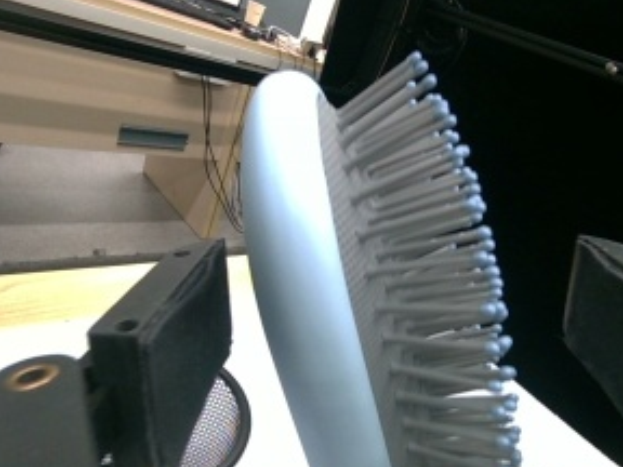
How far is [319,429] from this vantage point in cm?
9.7

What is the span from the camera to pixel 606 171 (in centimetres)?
103.7

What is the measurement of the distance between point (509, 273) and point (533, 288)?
0.261 feet

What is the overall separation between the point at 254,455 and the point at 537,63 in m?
1.20

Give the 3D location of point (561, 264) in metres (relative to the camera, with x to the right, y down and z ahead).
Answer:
(0.630, 0.079, 1.133)

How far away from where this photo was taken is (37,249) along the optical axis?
1443 mm

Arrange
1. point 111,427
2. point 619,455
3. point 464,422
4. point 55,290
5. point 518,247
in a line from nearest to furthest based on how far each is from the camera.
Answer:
point 111,427, point 464,422, point 55,290, point 619,455, point 518,247

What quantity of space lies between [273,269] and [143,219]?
1789mm

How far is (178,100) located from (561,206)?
112.0 cm

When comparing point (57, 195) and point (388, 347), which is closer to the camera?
point (388, 347)

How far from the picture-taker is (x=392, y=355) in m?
0.10

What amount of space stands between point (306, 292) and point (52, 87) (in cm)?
138.4

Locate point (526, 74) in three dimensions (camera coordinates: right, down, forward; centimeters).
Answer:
(56.4, -41.7, 118.7)

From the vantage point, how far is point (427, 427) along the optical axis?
0.10 m

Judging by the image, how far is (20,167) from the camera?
5.977 ft

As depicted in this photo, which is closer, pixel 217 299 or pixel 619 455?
pixel 217 299

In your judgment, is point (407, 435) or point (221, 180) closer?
point (407, 435)

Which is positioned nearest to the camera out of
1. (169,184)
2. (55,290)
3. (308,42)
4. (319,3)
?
(55,290)

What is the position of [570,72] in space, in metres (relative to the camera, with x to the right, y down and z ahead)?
(0.629, -0.393, 1.093)

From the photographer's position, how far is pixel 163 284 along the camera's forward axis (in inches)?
3.36

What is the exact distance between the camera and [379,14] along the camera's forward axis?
133.3cm

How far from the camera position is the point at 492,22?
3.955 feet

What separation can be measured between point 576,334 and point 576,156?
117.5cm
